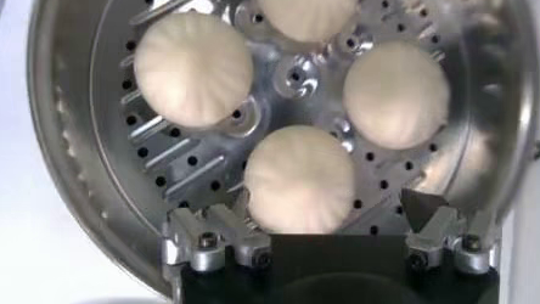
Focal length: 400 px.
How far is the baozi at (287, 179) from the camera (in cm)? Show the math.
Physical span ~ 6.9 cm
Opposite edges: (245, 179), (354, 179)
Span in pixels = 354 - 245 = 109 px
Depth = focal length * physical span / span in pixels = 400 * 6.9 / 109 = 25.3 cm
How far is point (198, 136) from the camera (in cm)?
28.1
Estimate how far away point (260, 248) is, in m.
0.15
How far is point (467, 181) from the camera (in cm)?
27.7
